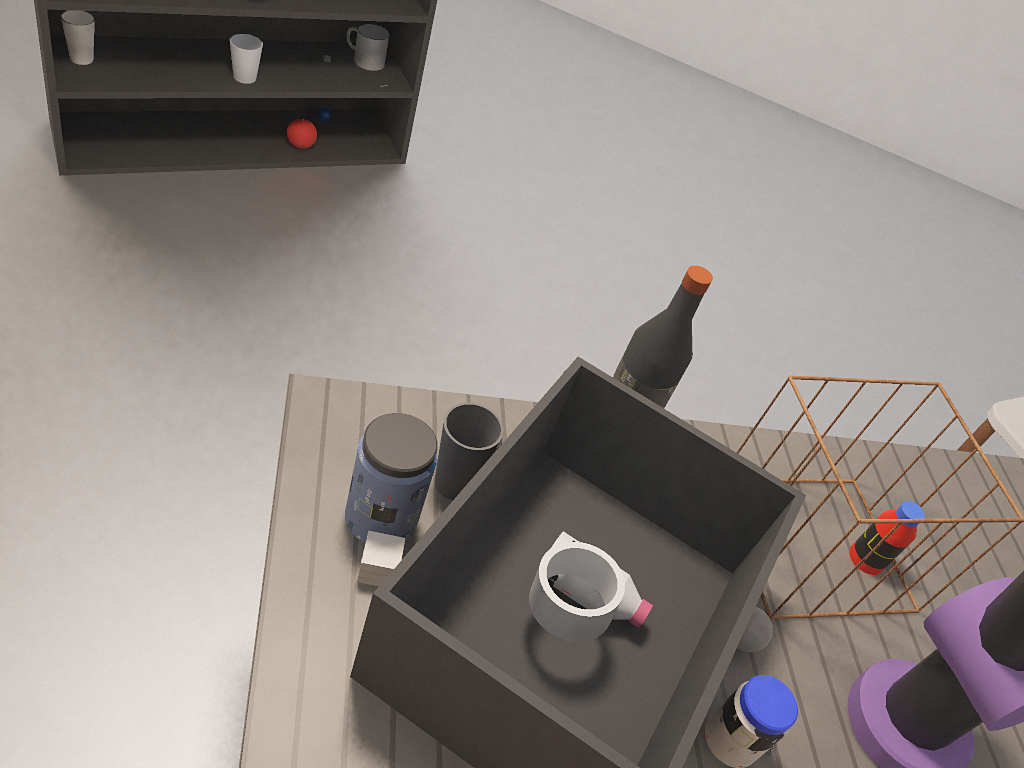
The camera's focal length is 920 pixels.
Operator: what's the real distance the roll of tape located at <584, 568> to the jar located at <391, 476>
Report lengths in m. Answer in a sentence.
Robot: The Euclidean distance from the roll of tape located at <584, 568> to the jar located at <391, 476> measures 0.235 m.
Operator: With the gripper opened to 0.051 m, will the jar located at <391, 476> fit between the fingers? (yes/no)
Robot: No
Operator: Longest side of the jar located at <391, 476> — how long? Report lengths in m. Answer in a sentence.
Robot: In real life, the jar located at <391, 476> is about 0.135 m long.
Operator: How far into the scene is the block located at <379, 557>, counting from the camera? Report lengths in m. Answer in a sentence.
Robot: In camera coordinates, the block located at <379, 557> has a depth of 0.987 m.
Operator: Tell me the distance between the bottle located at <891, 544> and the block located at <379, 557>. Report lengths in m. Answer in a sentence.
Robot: The direct distance between the bottle located at <891, 544> and the block located at <379, 557> works out to 0.635 m.
